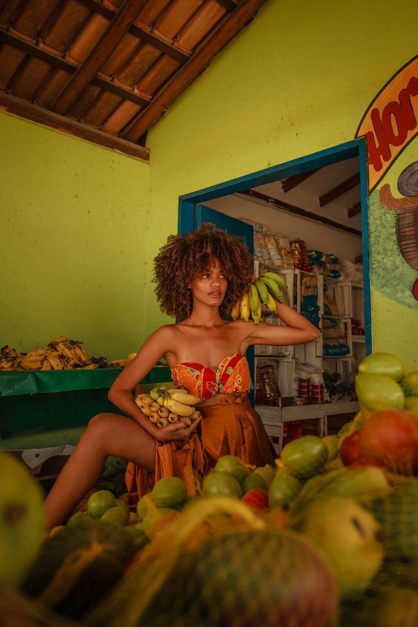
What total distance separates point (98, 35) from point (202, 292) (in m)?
2.46

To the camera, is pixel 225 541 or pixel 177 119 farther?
pixel 177 119

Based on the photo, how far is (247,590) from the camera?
1.26 feet

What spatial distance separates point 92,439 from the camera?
1.74 metres

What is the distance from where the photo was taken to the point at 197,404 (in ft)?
7.01

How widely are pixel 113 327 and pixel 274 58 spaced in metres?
2.73

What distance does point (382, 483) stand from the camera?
0.54 metres

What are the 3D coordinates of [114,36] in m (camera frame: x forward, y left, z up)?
(3.23, 0.73, 2.16)

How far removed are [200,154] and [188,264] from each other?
1872 millimetres

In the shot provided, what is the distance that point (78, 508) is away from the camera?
1935mm

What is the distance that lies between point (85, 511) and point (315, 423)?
4.00m

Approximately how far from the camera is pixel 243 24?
3625mm

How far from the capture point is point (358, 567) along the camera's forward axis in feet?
1.48

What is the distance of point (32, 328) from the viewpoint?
3.55 m

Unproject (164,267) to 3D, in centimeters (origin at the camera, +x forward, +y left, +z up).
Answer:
(263, 28, 29)

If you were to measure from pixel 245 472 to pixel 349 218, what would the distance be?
6.99 meters

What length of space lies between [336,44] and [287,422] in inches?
142

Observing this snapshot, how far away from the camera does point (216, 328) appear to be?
2428 millimetres

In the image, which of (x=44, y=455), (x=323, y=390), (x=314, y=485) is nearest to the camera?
(x=314, y=485)

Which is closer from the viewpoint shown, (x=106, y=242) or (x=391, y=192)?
(x=391, y=192)

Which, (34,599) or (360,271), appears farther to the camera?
(360,271)

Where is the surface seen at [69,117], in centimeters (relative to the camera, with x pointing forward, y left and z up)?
(388, 131, 184)

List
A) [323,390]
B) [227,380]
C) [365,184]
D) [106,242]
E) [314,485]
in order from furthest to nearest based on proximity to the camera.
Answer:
[323,390] > [106,242] > [365,184] > [227,380] > [314,485]
